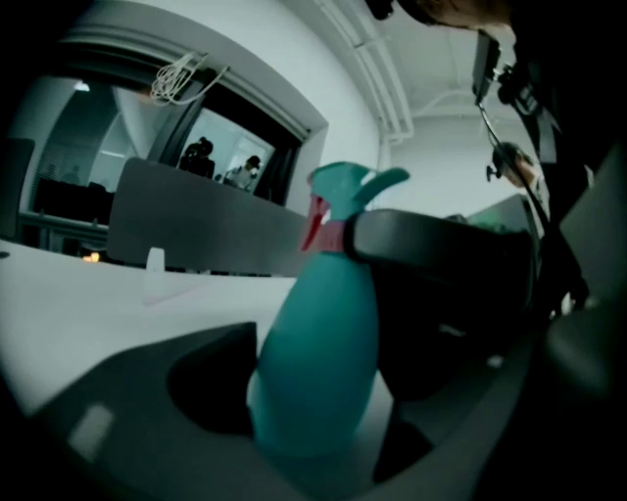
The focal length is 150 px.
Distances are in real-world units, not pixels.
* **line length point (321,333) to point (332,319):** 8mm
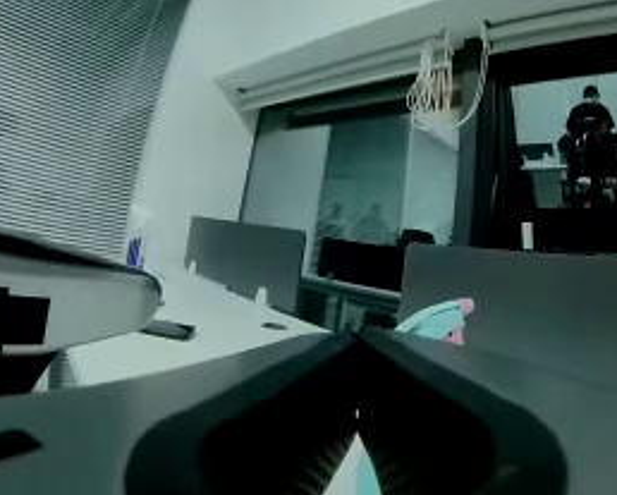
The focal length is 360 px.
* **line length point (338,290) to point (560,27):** 1396mm
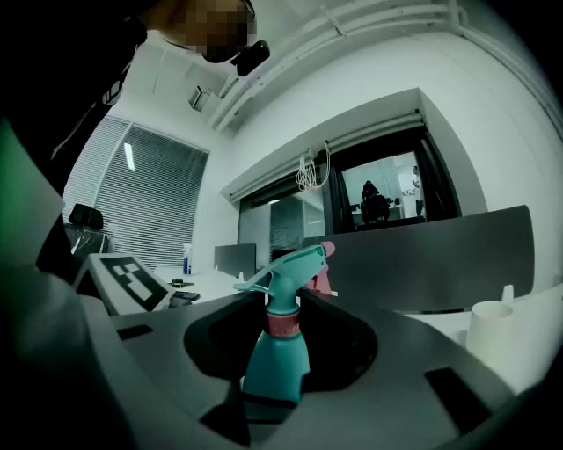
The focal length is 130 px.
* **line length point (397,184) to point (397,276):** 891mm
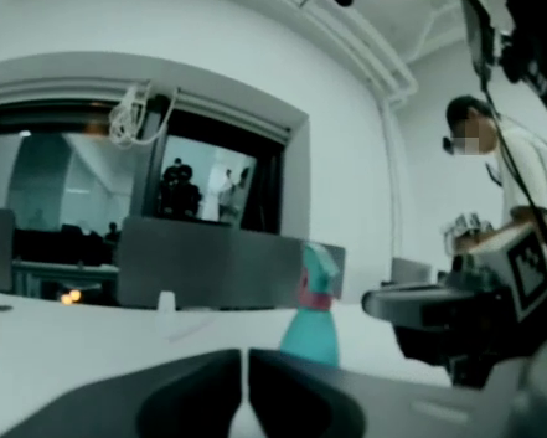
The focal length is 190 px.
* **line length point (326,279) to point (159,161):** 968mm
